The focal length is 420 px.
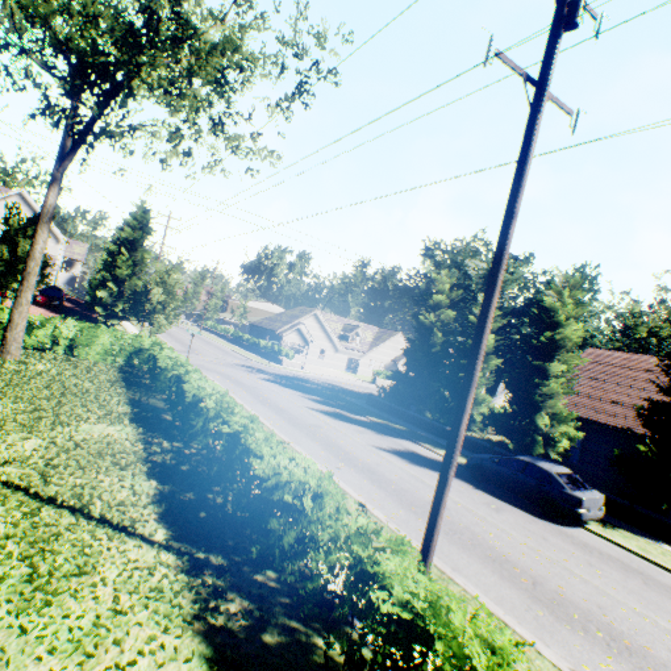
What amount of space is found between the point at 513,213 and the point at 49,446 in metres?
11.2

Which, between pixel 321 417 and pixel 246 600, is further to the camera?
pixel 321 417

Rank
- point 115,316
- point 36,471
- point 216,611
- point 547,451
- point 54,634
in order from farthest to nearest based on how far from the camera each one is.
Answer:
point 115,316 → point 547,451 → point 36,471 → point 216,611 → point 54,634

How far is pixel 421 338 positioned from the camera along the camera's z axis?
30332mm

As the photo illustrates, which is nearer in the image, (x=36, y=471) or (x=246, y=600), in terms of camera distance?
(x=246, y=600)

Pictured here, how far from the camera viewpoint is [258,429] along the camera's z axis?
1016 cm

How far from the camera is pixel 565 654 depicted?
764cm

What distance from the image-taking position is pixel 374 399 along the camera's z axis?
103ft

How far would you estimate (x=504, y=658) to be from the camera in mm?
4275

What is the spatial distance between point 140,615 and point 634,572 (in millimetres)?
13236

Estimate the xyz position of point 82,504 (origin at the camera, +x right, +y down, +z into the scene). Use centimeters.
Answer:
(-487, 326, 778)

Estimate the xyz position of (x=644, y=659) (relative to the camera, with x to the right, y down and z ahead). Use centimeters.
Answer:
(558, 591, 817)

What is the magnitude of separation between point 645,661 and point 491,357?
63.6 feet

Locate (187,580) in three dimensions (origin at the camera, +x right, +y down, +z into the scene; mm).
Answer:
(-2337, 3859, 6498)

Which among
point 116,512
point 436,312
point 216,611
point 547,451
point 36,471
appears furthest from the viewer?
point 436,312

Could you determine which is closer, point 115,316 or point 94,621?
point 94,621

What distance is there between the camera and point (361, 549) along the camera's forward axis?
592cm

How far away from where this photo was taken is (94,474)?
9216 millimetres

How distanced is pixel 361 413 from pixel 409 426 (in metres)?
3.11

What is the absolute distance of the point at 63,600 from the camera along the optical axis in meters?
5.44

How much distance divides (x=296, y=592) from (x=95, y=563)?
129 inches

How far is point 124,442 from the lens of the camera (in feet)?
37.2

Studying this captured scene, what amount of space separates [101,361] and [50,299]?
20.9 metres
